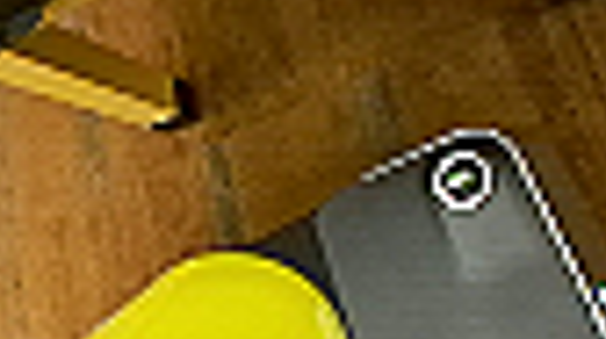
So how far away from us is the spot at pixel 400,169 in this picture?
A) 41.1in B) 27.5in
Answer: B
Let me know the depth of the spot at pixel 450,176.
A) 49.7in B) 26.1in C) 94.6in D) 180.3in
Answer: B
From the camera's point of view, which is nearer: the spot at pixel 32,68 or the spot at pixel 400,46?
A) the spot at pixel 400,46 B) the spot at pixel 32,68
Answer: B
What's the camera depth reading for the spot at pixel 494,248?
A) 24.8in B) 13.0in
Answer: A
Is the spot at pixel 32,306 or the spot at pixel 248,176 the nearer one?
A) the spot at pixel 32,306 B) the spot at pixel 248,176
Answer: B
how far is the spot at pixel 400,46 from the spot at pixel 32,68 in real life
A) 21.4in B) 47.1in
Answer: A
